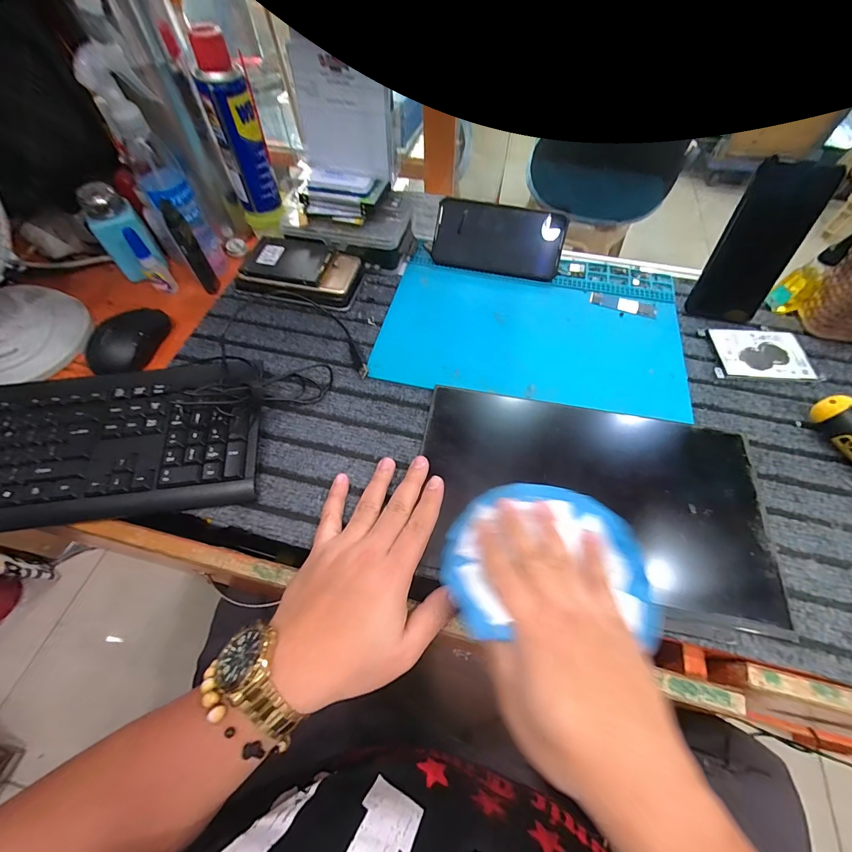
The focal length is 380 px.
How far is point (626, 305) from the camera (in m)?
0.470
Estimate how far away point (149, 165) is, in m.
0.392
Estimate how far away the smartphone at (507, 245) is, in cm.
48.3
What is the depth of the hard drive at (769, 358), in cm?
42.7
